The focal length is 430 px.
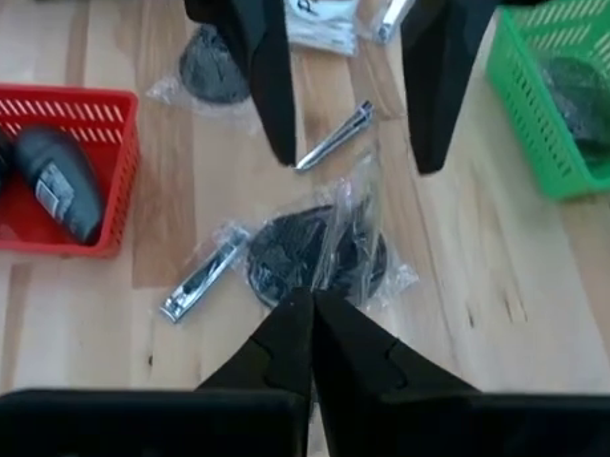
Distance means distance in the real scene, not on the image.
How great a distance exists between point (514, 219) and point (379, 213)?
9.8 cm

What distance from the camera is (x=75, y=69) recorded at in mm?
349

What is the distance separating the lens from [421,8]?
15.3 cm

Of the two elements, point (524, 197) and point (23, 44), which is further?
point (23, 44)

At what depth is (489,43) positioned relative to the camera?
378 millimetres

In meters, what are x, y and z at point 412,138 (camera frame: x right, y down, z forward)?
(0.036, -0.030, 0.148)

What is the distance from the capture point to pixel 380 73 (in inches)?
14.23

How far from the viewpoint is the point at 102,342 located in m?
0.28

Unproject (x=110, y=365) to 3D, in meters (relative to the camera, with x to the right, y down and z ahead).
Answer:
(-0.128, 0.090, 0.273)

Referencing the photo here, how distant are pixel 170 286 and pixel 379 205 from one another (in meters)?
0.16

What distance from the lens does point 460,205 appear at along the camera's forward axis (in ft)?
1.07

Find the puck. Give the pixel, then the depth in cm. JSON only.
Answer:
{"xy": [297, 254], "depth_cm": 29.5}

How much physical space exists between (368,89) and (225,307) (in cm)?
20.8

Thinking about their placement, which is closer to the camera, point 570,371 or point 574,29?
point 570,371

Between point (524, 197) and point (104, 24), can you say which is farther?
point (104, 24)

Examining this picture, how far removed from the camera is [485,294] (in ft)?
1.00

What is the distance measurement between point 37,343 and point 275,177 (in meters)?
0.20

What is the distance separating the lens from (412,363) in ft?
0.22
